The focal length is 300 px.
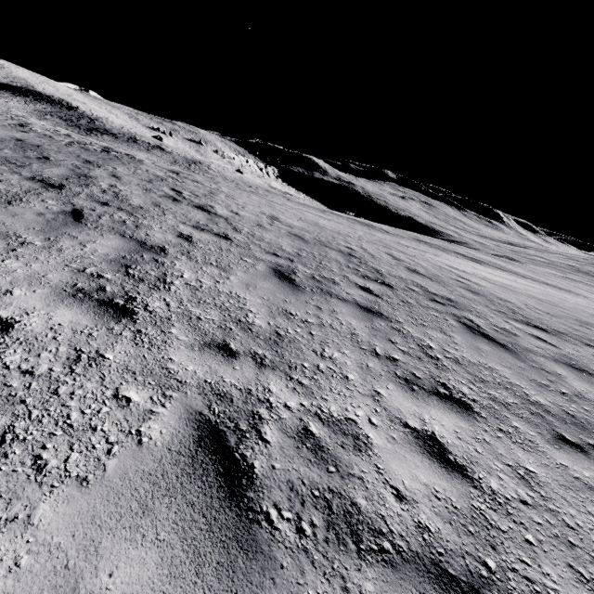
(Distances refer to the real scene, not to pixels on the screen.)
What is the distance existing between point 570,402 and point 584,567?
10.0ft

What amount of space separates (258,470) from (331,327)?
2.63 meters

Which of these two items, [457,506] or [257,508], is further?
[457,506]

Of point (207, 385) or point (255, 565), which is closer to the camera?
point (255, 565)

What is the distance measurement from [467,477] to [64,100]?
11127 cm

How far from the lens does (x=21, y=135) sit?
37.5 feet

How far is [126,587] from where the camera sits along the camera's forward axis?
136cm

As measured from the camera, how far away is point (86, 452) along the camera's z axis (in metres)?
1.87

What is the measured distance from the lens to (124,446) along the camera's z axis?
77.4 inches

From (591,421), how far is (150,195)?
10849 mm

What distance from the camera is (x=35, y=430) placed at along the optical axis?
191 centimetres

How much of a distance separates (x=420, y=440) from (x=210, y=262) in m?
4.35

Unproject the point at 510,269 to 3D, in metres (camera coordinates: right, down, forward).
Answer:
(33.09, -4.23, 45.94)

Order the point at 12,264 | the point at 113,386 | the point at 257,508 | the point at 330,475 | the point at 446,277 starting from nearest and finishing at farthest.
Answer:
the point at 257,508 → the point at 330,475 → the point at 113,386 → the point at 12,264 → the point at 446,277

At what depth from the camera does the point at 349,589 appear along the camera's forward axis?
5.21 ft

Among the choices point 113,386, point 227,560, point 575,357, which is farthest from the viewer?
point 575,357

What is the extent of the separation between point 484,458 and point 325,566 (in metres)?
1.99

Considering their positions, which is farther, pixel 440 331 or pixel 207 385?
pixel 440 331

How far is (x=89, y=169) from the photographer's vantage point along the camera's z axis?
32.1ft

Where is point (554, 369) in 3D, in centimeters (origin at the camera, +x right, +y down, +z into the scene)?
(461, 130, 532)

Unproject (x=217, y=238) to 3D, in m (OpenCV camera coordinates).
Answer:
(-1.85, -1.35, 6.92)

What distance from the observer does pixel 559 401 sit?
429 centimetres

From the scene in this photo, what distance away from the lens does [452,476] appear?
8.21 feet
